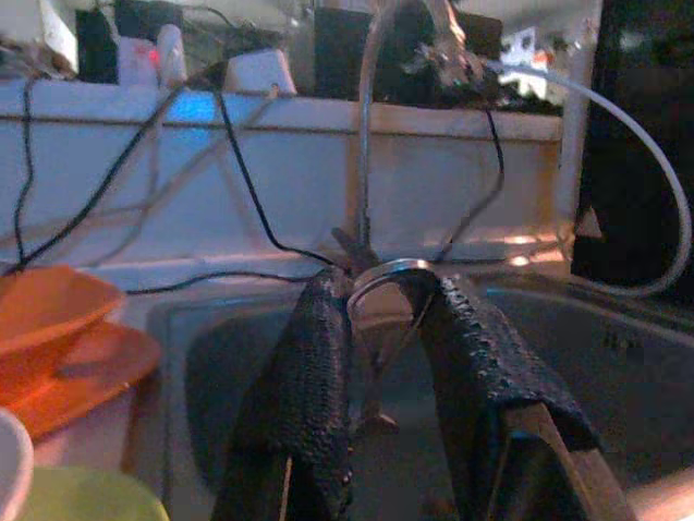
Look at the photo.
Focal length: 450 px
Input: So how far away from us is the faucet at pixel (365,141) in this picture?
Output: The camera is separated from the faucet at pixel (365,141) by 537 mm.
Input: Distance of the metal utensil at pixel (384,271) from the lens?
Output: Relative to the camera, the metal utensil at pixel (384,271) sits at a depth of 97 mm.
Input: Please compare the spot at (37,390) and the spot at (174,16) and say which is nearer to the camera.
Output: Comparing the spot at (37,390) with the spot at (174,16), the nearer to the camera is the spot at (37,390).
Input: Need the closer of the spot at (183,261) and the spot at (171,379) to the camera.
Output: When the spot at (183,261) and the spot at (171,379) are compared by distance to the camera, the closer is the spot at (171,379).
